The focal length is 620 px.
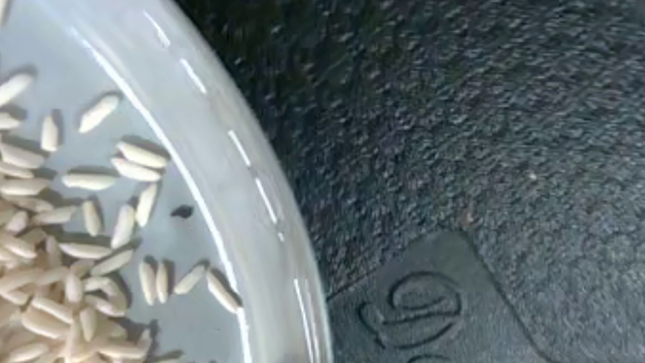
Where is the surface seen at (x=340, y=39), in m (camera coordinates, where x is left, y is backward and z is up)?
(-0.002, -0.085, 0.019)

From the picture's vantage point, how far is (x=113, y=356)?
95mm

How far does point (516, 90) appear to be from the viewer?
9.0cm

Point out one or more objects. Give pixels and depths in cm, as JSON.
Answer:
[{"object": "round black tray", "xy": [565, 209], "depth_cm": 9.6}, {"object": "white plate", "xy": [260, 228], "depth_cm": 9.3}]

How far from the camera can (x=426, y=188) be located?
0.093 m

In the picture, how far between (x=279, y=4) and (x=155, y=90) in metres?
0.021

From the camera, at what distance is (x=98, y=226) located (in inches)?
3.62

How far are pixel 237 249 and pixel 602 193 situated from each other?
2.23 inches

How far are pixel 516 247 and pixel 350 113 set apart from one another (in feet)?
0.112

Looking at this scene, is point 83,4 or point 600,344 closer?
point 83,4

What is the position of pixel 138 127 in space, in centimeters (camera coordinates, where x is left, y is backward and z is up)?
(2.6, -8.9, 0.8)

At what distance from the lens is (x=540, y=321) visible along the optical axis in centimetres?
10.2

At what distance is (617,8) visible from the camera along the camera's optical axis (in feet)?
0.291

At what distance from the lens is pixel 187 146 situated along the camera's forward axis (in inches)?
3.52

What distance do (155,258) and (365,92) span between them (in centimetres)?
4.0

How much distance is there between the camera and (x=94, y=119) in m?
0.089
